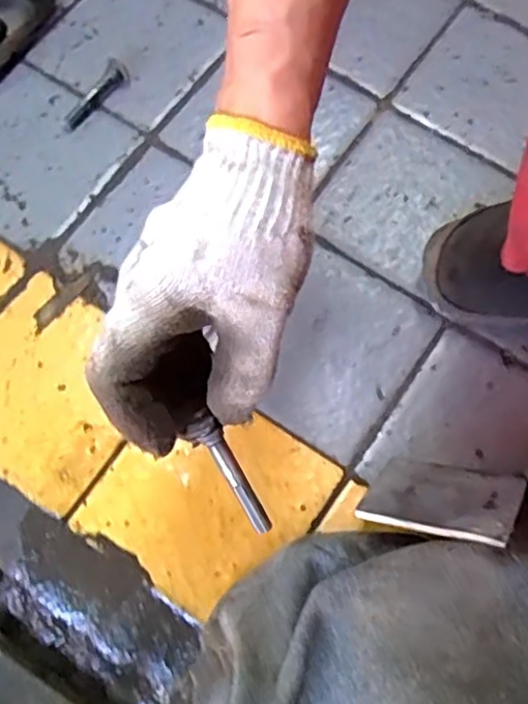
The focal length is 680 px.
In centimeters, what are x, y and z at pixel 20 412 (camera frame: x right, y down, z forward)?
(-18.7, 4.8, 52.8)

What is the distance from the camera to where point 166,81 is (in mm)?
642

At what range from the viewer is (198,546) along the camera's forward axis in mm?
491

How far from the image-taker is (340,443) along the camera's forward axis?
1.689 ft

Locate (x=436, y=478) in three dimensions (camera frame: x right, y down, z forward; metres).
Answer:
(0.123, 0.091, 0.473)

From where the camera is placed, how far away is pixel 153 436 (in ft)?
1.062

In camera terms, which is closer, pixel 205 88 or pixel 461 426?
pixel 461 426

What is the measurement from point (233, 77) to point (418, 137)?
0.337m

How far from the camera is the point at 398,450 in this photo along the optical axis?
1.687 feet

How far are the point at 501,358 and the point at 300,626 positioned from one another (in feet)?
0.875

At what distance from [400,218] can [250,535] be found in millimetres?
294

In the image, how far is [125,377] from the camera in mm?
312

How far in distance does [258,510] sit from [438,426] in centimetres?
21.6

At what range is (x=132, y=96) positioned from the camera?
63.3cm

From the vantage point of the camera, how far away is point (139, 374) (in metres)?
0.314

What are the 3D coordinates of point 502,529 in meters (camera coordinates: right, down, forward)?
(0.147, 0.110, 0.407)

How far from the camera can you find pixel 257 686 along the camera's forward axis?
1.336ft

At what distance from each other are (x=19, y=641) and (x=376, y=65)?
1.918 ft

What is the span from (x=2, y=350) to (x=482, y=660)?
414mm
